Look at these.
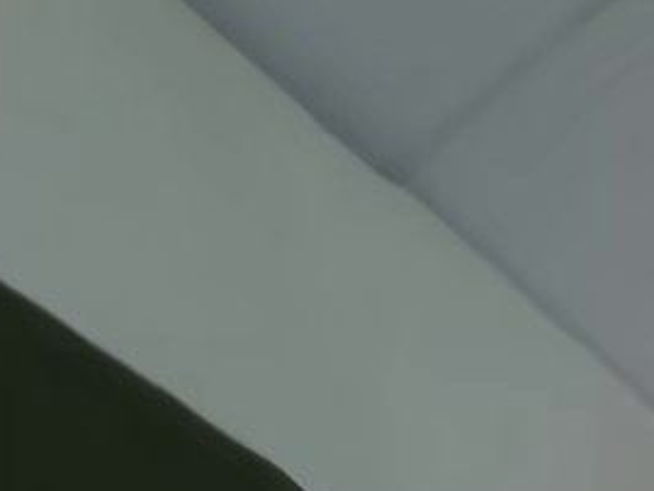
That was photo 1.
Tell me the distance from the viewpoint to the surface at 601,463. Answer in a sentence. The z-distance from the camera to the surface at 601,463 is 93.2 cm.
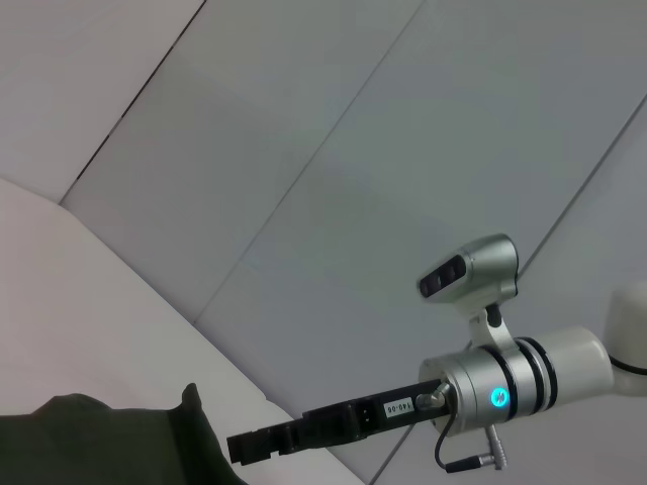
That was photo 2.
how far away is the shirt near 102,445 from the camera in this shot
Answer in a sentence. The photo places the shirt near 102,445 at a depth of 35.6 cm.
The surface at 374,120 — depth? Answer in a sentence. The photo places the surface at 374,120 at a depth of 99.7 cm.
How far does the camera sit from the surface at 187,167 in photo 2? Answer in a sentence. The surface at 187,167 in photo 2 appears at a camera distance of 110.0 cm.
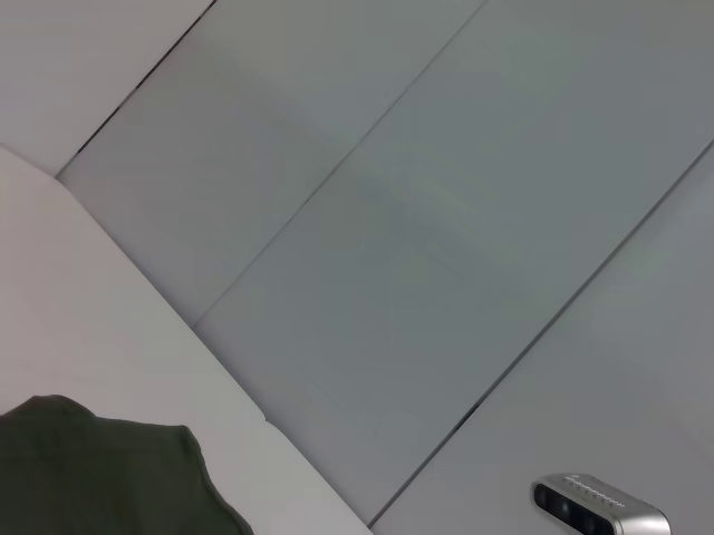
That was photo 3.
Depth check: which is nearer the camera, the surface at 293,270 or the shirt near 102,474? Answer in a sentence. For the surface at 293,270 versus the shirt near 102,474, closer to the camera is the shirt near 102,474.
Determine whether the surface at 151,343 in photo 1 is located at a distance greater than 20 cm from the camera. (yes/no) Yes
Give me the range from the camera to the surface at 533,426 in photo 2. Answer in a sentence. Seen from the camera, the surface at 533,426 in photo 2 lies at a depth of 80.9 cm.
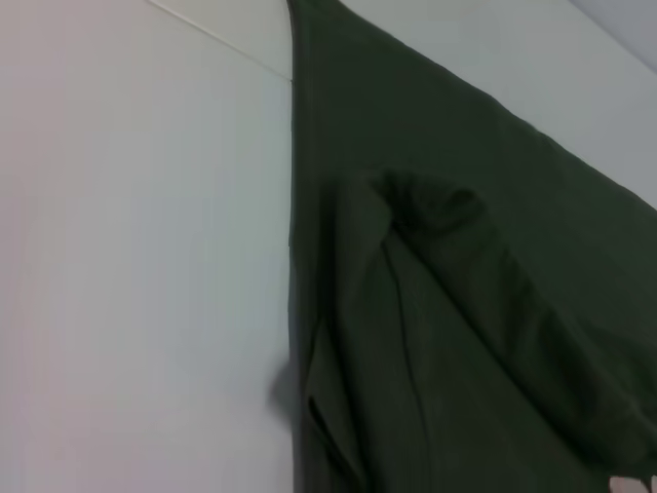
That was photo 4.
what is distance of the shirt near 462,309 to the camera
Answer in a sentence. Looking through the camera, the shirt near 462,309 is about 31.4 cm away.
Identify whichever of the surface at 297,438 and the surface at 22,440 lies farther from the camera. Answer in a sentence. As for the surface at 297,438 and the surface at 22,440, the farther away is the surface at 297,438.
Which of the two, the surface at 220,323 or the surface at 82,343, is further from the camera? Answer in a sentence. When the surface at 220,323 and the surface at 82,343 are compared by camera distance, the farther is the surface at 220,323.
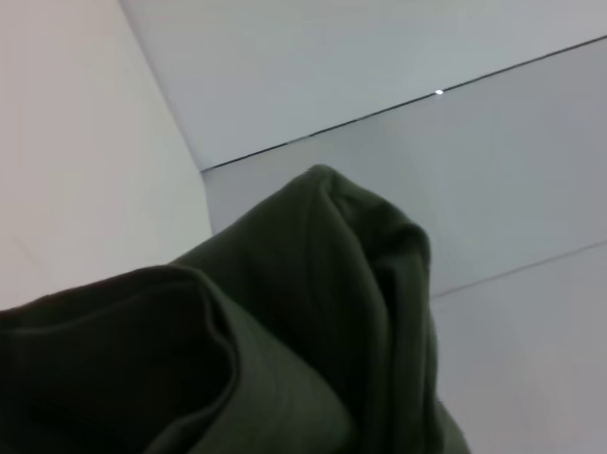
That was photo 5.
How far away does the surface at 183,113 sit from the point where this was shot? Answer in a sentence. From where the picture was taken, the surface at 183,113 is about 102.5 cm away.
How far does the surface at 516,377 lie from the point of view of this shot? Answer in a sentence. Measured from the camera, the surface at 516,377 is 78.3 cm away.
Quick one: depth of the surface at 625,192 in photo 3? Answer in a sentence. The surface at 625,192 in photo 3 is at a depth of 87.9 cm.
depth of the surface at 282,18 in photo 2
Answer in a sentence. From the lens, the surface at 282,18 in photo 2 is about 110.1 cm away.
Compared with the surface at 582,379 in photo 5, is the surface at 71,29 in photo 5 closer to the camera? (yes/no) Yes
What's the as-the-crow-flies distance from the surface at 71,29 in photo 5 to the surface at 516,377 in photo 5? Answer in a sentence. The surface at 71,29 in photo 5 and the surface at 516,377 in photo 5 are 63.8 cm apart.
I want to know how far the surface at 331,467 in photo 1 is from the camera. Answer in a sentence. In camera coordinates, the surface at 331,467 in photo 1 has a depth of 56.5 cm.
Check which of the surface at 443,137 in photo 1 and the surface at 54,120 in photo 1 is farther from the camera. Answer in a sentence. Comparing how far the surface at 443,137 in photo 1 and the surface at 54,120 in photo 1 are from the camera, the farther is the surface at 443,137 in photo 1.
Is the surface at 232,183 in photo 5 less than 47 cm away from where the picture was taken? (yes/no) No
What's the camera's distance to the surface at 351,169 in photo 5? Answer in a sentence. Seen from the camera, the surface at 351,169 in photo 5 lies at a depth of 104.0 cm.
